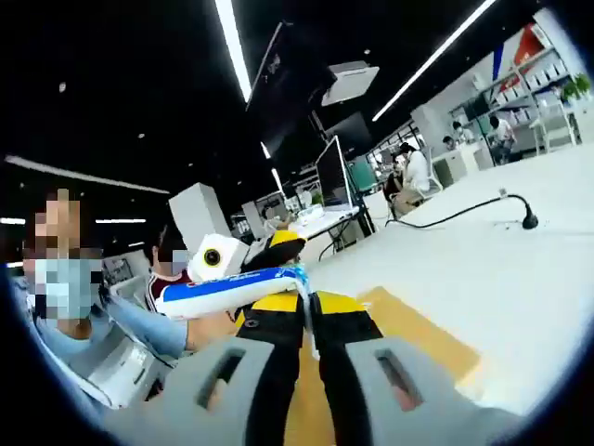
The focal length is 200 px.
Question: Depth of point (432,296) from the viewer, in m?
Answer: 0.213

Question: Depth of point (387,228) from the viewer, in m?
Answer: 0.668

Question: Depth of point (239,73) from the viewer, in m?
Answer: 1.810

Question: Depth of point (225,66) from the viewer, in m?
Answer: 1.897

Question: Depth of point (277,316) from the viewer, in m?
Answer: 0.082

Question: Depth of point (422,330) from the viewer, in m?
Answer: 0.141

